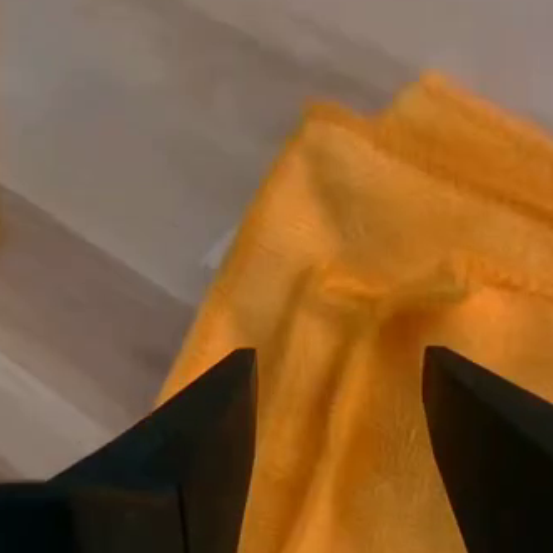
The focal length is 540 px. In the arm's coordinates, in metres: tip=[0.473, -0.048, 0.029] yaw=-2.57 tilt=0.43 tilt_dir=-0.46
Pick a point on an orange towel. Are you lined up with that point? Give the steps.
Orange towel: pixel (537, 360)
Spot straight below the gripper: (360, 354)
Offset right in the picture ≈ 0.041 m
Offset up in the picture ≈ 0.000 m
Picture right, in the arm's axes = (cos(yaw), sin(yaw)) = (cos(-2.57), sin(-2.57)) = (-0.841, -0.541)
Picture up, in the arm's axes = (-sin(yaw), cos(yaw)) = (0.541, -0.841)
Move = offset right × picture right + offset up × picture up = 0.041 × (-0.841, -0.541) + 0.000 × (0.541, -0.841) = (-0.034, -0.022) m
Goal = tip + move = (0.473, -0.048) + (-0.034, -0.022) = (0.439, -0.070) m
Length of the move = √((-0.034)² + (-0.022)²) = 0.040 m
Lined up (within 0.02 m)? 0.040 ≥ 0.02, so no
